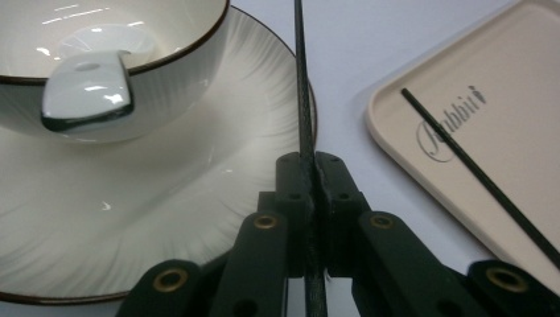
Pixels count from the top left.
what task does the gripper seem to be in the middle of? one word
Tableware-setting
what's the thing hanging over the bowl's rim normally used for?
It's a spoon, normally used for scooping up soup or other food.
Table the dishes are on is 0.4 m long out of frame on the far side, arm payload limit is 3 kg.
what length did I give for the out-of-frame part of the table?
The out-of-frame part of the table is 0.4 m long.
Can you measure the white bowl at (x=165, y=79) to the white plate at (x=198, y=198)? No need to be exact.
The real-world distance between the white bowl at (x=165, y=79) and the white plate at (x=198, y=198) is approximately 63 mm.
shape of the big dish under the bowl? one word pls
Round
